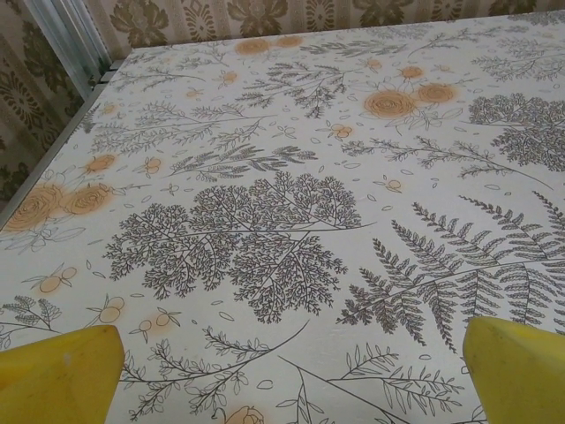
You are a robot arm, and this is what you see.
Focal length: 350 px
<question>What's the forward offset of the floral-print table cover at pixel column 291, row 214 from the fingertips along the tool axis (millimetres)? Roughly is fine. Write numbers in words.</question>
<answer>One hundred twenty-four millimetres</answer>
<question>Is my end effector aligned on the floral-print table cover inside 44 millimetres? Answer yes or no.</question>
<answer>Yes</answer>
